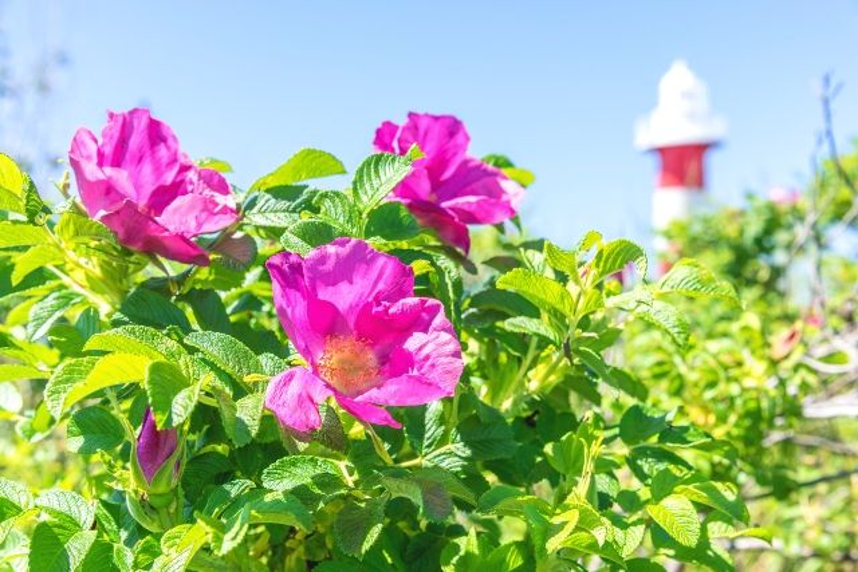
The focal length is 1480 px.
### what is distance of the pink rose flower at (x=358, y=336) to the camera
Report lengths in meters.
around 0.570 metres

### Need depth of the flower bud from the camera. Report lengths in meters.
around 0.588 metres

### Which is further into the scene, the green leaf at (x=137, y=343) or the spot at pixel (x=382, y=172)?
the spot at pixel (x=382, y=172)

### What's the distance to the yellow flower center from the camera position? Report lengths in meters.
around 0.564 metres

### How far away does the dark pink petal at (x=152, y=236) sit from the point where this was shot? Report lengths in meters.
around 0.630 metres

